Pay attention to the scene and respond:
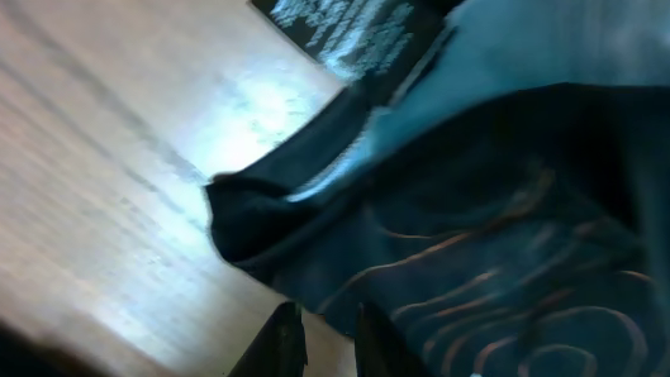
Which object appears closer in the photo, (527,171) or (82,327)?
(527,171)

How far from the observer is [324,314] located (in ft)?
0.52

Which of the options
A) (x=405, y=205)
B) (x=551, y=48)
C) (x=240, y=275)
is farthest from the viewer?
(x=240, y=275)

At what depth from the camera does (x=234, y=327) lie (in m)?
0.17

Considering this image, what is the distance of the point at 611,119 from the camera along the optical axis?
0.375 ft

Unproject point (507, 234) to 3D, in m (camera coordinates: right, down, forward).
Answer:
(0.057, 0.015, 0.137)

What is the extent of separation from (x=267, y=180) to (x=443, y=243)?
0.06 meters

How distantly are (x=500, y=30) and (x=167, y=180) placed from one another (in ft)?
0.39

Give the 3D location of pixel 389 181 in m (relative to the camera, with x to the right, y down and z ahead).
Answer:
(0.018, -0.002, 0.134)

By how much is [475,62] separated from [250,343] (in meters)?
0.14

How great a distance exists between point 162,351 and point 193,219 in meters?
0.07

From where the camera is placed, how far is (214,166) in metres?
0.14

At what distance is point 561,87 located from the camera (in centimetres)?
11.8

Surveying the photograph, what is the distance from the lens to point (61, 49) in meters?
0.13

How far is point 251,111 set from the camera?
0.440ft

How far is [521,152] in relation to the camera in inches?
4.80

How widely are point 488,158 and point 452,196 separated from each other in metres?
0.02

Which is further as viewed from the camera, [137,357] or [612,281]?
[137,357]

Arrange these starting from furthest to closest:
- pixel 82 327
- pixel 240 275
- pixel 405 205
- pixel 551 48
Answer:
pixel 82 327 > pixel 240 275 > pixel 405 205 > pixel 551 48

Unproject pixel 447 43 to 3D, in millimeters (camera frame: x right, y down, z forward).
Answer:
(32, -42, 117)

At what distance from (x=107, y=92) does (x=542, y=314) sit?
17.2 cm

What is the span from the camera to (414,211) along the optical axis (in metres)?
0.14
